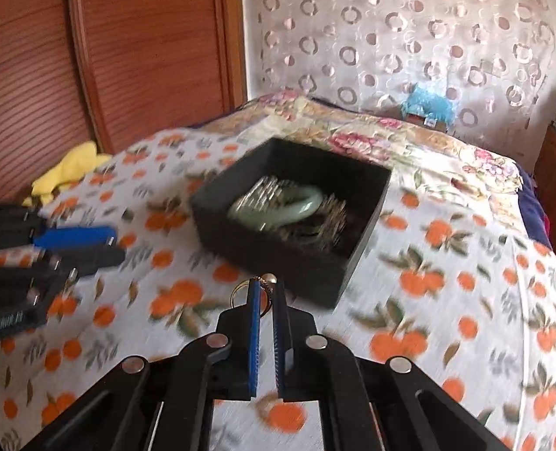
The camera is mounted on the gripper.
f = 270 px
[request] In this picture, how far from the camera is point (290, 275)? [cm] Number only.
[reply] 18.2
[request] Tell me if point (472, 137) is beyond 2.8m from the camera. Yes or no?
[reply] No
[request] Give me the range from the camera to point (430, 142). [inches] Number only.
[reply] 40.8
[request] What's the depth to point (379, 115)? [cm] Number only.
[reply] 181.1
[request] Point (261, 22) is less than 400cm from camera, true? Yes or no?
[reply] Yes
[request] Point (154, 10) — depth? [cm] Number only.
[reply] 67.6
